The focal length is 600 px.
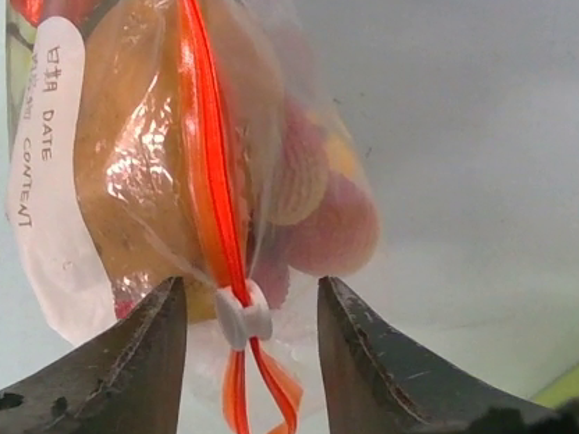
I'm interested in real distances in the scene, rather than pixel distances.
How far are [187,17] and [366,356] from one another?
0.087 metres

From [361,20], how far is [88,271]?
286mm

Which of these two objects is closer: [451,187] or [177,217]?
[177,217]

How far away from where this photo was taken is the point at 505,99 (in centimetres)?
41.2

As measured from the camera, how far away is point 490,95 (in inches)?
16.06

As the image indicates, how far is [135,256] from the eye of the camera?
0.147 m

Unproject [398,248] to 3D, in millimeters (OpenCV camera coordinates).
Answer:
(69, 20, 387)

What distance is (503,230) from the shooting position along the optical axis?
41.0 cm

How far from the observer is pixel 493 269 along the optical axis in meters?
0.408

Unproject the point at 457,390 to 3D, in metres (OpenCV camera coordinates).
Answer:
(0.022, 0.023, 0.080)

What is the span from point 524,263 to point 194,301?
31.9 centimetres

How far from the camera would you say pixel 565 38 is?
1.397 feet

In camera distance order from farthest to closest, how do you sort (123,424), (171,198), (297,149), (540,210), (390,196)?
(540,210), (390,196), (297,149), (171,198), (123,424)

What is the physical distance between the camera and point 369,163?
1.254 ft

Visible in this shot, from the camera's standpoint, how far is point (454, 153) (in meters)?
0.400

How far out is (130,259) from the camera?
147 millimetres

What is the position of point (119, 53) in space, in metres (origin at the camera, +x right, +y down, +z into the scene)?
(-0.042, -0.040, 0.143)

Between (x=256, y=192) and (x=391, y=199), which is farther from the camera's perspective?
(x=391, y=199)

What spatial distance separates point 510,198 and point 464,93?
0.252 feet

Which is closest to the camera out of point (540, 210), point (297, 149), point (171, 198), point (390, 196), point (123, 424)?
point (123, 424)

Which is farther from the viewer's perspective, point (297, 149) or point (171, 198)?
point (297, 149)

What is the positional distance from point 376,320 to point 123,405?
5.4cm

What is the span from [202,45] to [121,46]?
23mm
